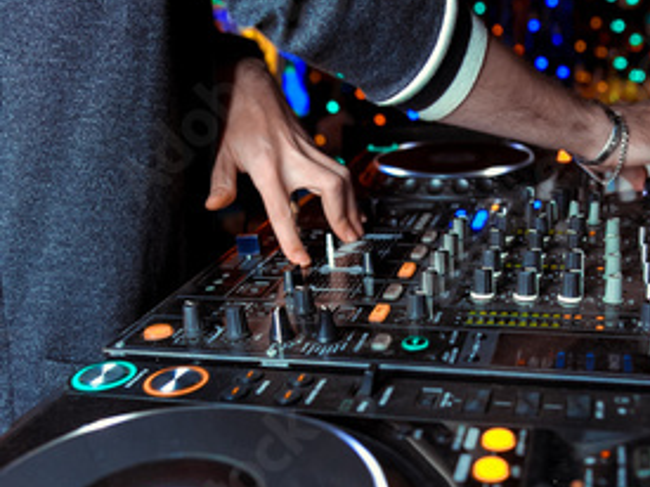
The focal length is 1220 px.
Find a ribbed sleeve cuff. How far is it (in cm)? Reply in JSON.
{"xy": [447, 65], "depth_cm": 89.2}
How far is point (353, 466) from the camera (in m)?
0.678
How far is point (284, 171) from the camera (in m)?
1.037
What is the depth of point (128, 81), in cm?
98.5
